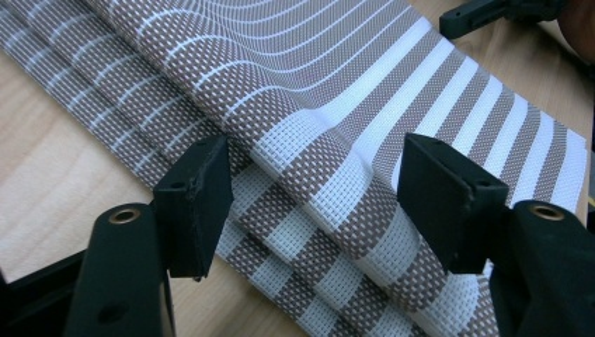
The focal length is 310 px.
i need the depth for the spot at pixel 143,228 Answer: The camera's distance to the spot at pixel 143,228 comes out to 6.7 centimeters.
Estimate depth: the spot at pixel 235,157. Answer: The camera depth at the spot at pixel 235,157 is 11.6 centimeters.
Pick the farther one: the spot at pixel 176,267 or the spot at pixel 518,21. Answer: Of the spot at pixel 176,267 and the spot at pixel 518,21, the more remote from the camera is the spot at pixel 518,21.
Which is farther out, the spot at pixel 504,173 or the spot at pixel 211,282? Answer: Seen from the camera, of the spot at pixel 504,173 and the spot at pixel 211,282 the further one is the spot at pixel 504,173.
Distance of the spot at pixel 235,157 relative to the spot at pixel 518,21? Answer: The vector from the spot at pixel 518,21 to the spot at pixel 235,157 has a length of 32.5 centimeters.
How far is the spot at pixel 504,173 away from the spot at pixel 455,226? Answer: Measured point to point, the spot at pixel 504,173 and the spot at pixel 455,226 are 14.1 centimeters apart.
